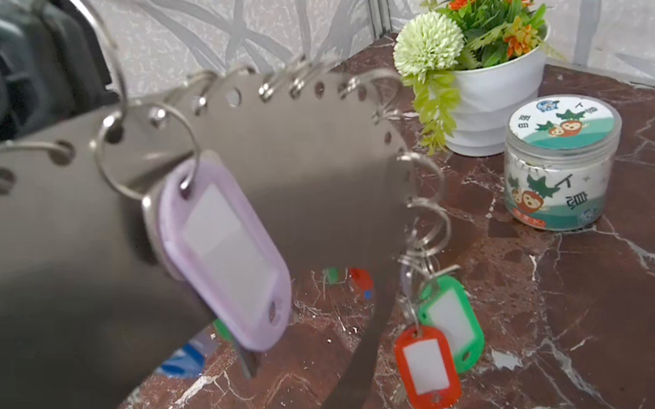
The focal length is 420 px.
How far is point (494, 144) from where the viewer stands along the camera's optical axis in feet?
1.64

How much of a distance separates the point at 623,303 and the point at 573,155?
114 mm

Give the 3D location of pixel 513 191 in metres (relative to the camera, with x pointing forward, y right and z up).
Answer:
(0.424, 0.174, 0.012)

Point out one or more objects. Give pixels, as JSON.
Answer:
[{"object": "little split ring", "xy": [98, 150]}, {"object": "keyring", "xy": [227, 252]}, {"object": "red tag", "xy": [427, 367]}]

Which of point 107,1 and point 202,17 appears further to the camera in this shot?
point 202,17

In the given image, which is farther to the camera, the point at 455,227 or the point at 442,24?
the point at 455,227

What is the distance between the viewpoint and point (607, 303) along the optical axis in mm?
360

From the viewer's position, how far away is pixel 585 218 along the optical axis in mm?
407

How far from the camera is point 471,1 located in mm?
442

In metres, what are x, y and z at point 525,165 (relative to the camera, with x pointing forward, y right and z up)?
(0.392, 0.170, 0.032)

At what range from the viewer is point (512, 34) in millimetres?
422

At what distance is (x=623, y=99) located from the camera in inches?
20.65

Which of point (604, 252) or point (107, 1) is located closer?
point (604, 252)

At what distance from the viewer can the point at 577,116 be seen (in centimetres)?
38.8

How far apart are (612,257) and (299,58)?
0.62 meters

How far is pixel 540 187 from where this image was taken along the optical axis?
0.39 metres

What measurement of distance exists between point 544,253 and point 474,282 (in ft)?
0.22

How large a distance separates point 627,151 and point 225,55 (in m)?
0.60
